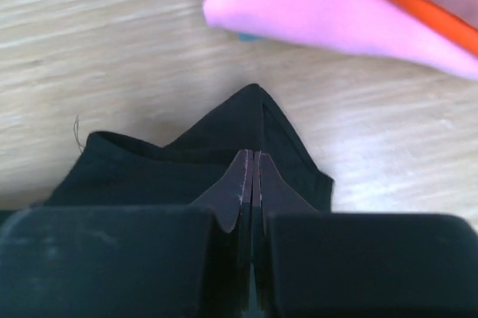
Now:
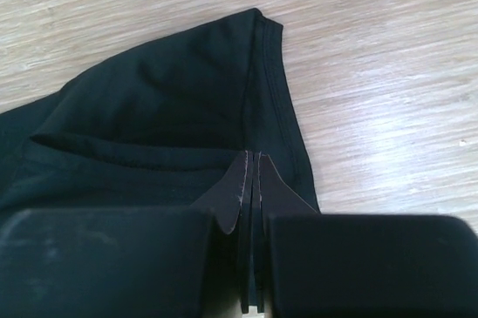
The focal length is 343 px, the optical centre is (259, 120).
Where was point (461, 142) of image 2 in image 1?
hidden
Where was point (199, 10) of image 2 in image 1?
hidden
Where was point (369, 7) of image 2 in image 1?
[393, 159]
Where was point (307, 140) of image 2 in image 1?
hidden
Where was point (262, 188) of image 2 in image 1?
on the gripper
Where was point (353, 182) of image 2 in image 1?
hidden
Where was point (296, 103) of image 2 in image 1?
hidden
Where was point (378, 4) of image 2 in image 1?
[401, 157]
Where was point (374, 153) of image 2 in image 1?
hidden
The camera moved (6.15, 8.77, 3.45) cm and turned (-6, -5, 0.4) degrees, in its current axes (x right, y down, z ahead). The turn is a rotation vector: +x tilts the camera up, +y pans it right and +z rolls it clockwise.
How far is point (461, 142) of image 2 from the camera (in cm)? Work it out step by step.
Same point in image 1: hidden, so can't triangulate
Depth by eye ≈ 25.9 cm
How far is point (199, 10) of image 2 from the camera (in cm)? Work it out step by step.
Same point in image 1: hidden, so can't triangulate
Depth by eye ≈ 26.8 cm
